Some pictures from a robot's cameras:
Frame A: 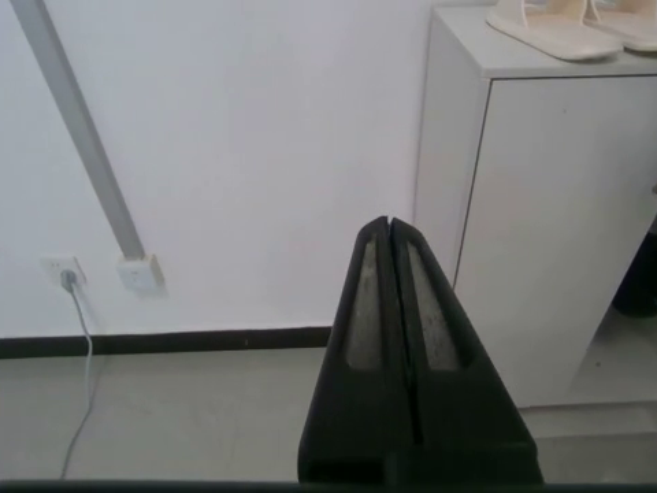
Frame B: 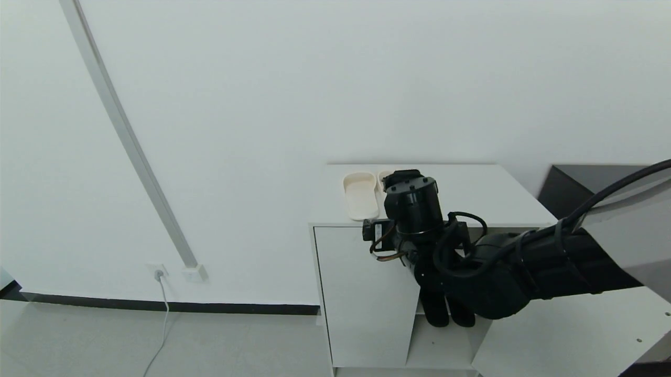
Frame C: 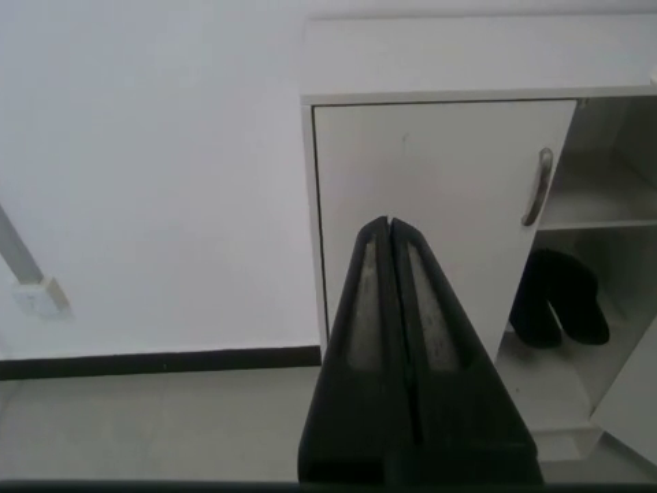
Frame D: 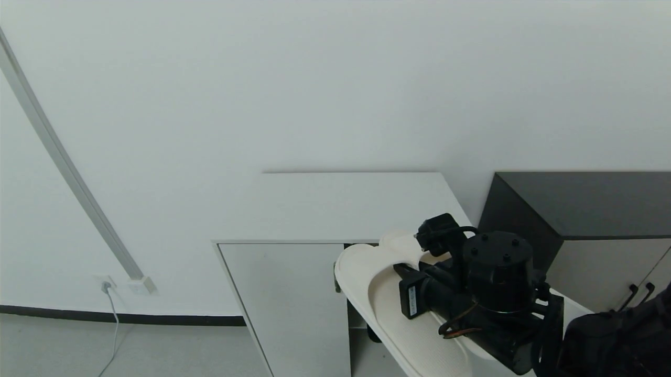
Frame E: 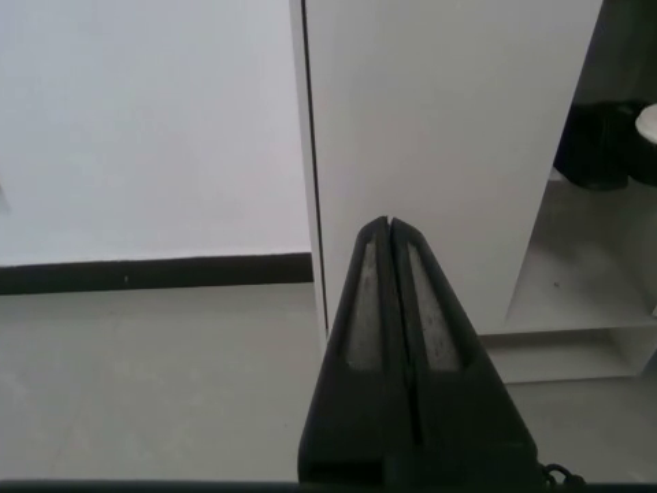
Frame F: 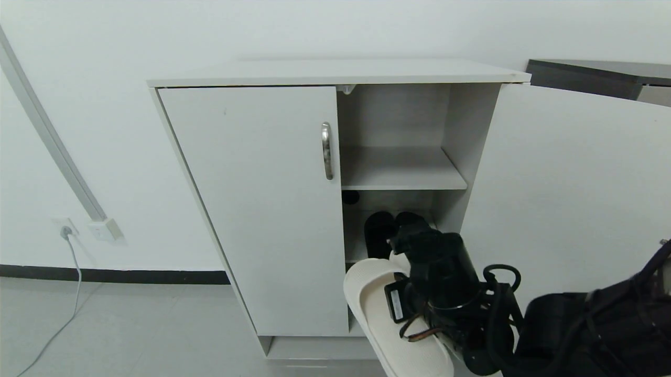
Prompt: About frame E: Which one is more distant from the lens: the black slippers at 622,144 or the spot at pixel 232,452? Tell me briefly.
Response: That's the spot at pixel 232,452.

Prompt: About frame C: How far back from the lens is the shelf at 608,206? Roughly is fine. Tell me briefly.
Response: It's roughly 55 cm from the lens.

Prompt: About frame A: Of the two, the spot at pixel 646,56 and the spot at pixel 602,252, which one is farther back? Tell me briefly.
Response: It would be the spot at pixel 602,252.

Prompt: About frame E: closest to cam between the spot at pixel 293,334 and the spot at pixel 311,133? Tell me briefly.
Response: Pretty sure it's the spot at pixel 311,133.

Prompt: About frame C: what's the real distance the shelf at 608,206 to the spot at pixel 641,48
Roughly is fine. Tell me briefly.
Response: The distance is about 19 cm.

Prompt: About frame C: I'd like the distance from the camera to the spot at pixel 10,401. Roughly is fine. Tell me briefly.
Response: It's about 96 cm away.

